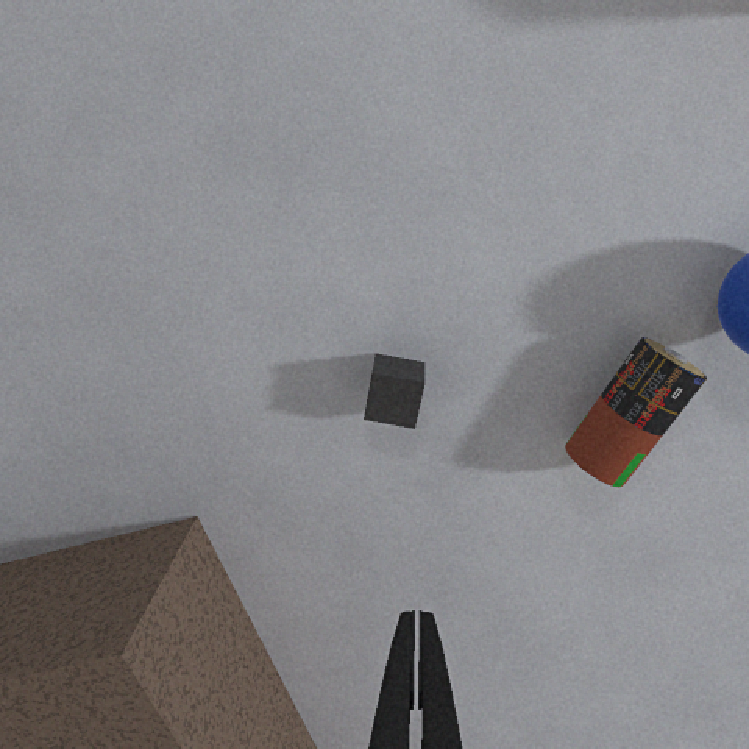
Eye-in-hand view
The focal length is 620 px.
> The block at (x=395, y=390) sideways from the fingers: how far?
0.8 centimeters left
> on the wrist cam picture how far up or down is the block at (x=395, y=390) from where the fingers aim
1.3 centimeters up
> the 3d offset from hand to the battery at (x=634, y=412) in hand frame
7.5 centimeters right, 0.9 centimeters up and 8.2 centimeters forward
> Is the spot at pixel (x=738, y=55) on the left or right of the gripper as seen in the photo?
right
